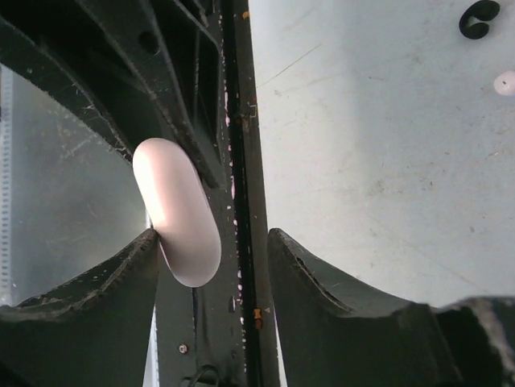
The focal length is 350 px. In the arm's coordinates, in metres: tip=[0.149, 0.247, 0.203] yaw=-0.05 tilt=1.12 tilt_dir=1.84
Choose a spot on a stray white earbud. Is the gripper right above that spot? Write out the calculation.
Stray white earbud: at (511, 85)
Spot straight below the gripper: (212, 235)
Error right in the image ≈ 0.134 m
Error up in the image ≈ 0.106 m
Image right, in the arm's axes = (cos(yaw), sin(yaw)) = (cos(-0.05), sin(-0.05)) = (0.999, -0.050)
Image up, in the arm's axes = (-sin(yaw), cos(yaw)) = (0.050, 0.999)
Move = error right * image right + error up * image up = 0.134 * (0.999, -0.050) + 0.106 * (0.050, 0.999) = (0.139, 0.099) m
Target = tip + move = (0.149, 0.247) + (0.139, 0.099) = (0.288, 0.346) m
Length of the move = sqrt(0.139^2 + 0.099^2) = 0.171 m
Lined up (within 0.02 m)? 0.171 >= 0.02, so no
